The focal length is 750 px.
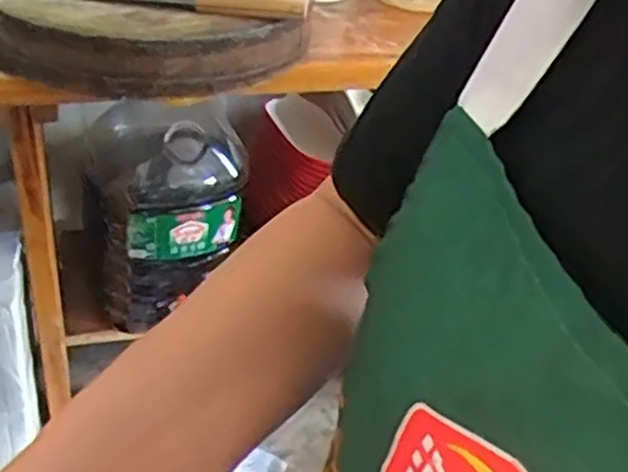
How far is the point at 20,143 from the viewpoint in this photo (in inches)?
35.65

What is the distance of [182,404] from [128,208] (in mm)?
914

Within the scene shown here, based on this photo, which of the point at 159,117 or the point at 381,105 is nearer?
the point at 381,105

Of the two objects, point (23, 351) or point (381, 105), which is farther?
point (23, 351)

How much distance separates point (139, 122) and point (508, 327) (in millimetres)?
1080

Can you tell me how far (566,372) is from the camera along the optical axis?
172 mm

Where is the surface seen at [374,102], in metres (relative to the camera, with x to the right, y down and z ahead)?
(0.028, -0.063, 0.355)

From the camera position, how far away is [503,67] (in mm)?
235

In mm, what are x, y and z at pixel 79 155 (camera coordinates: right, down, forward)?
(-434, -148, 1369)

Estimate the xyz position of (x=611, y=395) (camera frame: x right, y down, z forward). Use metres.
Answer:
(0.063, 0.034, 0.163)

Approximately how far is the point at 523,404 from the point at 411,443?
0.137 feet

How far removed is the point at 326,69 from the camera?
3.107 ft

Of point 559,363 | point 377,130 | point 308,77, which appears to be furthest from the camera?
point 308,77

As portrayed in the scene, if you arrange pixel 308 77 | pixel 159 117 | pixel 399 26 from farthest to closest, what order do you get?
pixel 159 117
pixel 399 26
pixel 308 77

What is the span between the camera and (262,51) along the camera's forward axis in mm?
838

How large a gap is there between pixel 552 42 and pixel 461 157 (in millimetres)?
43

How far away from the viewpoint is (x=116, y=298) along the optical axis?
1206 mm

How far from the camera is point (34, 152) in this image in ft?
3.045

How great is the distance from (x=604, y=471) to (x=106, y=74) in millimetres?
701

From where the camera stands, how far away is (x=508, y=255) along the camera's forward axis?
20.4 centimetres

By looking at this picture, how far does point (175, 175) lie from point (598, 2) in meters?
0.972

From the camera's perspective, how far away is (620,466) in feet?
0.526

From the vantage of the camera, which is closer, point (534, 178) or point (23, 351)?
point (534, 178)
